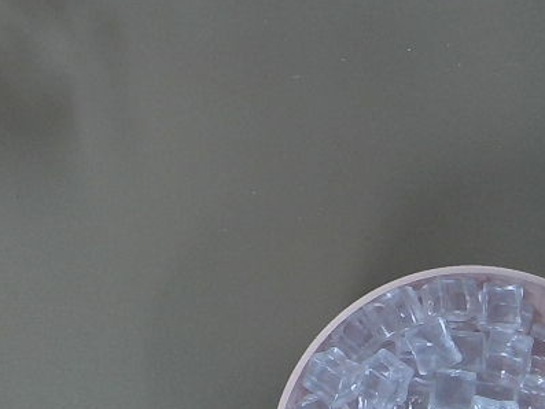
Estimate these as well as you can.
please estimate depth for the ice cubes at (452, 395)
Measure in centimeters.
34.8cm.
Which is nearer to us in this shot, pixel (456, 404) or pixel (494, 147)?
Pixel (456, 404).
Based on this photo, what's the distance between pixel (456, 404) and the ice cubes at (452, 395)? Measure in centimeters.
0.5cm.
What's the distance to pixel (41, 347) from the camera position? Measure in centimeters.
41.8cm.
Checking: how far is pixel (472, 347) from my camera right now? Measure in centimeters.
34.8cm.
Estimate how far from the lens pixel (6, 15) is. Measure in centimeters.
42.2cm.
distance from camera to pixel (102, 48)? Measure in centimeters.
41.9cm.
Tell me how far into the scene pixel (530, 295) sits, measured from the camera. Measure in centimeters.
33.3cm.
